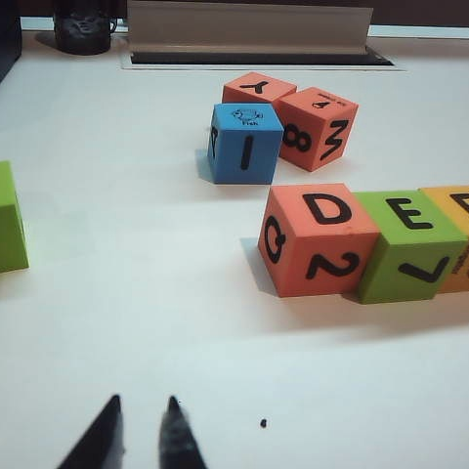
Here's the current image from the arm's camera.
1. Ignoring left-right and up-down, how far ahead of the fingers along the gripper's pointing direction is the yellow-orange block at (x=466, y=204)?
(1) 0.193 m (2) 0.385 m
1
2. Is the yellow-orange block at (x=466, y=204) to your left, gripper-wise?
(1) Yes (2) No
2
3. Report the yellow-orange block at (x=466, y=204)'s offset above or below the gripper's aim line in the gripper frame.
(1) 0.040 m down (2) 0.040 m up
1
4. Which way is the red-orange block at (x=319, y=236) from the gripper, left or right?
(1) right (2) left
1
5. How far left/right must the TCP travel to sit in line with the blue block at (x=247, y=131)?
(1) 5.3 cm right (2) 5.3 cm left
1
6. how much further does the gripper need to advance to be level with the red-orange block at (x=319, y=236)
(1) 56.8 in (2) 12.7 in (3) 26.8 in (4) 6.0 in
4
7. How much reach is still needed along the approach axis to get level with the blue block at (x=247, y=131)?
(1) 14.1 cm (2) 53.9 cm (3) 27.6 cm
3
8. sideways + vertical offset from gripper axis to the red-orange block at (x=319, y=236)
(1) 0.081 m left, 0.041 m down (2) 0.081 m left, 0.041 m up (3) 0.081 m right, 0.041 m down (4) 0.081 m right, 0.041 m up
3
